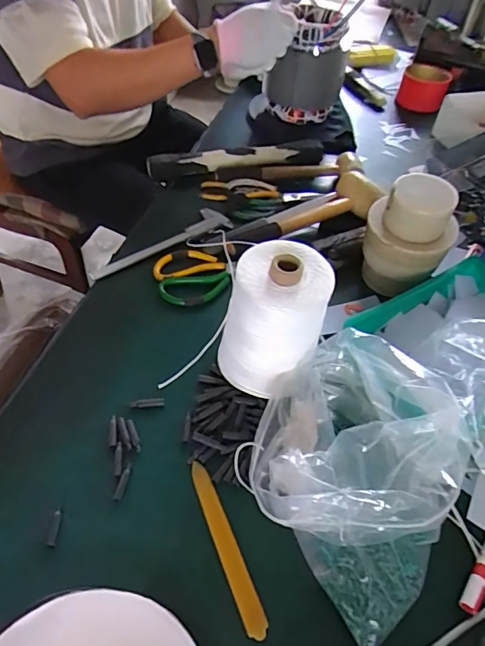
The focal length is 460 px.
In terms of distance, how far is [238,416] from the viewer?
522 millimetres

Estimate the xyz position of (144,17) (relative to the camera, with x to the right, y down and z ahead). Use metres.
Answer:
(-0.215, -0.670, 1.005)

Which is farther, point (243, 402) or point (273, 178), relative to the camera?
point (273, 178)

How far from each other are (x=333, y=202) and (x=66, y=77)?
49.0cm

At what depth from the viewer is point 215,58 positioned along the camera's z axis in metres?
0.732

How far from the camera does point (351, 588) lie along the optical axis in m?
0.402

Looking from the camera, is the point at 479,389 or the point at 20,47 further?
the point at 20,47

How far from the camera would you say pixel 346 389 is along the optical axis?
518 millimetres

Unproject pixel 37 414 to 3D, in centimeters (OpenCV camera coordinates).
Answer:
(-22.8, 10.1, 51.1)

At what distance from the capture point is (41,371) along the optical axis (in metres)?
0.545

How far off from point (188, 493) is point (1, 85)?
90.4cm

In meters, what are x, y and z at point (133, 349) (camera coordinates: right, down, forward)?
(-0.136, 0.034, 0.573)

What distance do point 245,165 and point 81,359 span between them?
450mm

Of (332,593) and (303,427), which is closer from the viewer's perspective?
(332,593)

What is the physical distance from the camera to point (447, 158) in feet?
2.649

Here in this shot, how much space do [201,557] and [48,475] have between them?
17.5 cm

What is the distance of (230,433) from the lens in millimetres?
504

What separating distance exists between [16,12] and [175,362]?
0.627m

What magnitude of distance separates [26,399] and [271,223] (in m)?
0.424

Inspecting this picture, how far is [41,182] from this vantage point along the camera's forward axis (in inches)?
42.64

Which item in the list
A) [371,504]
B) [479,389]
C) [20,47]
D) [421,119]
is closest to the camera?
[371,504]

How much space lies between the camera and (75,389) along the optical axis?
53.3cm

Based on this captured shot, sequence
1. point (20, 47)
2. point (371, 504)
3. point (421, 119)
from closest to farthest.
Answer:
1. point (371, 504)
2. point (20, 47)
3. point (421, 119)
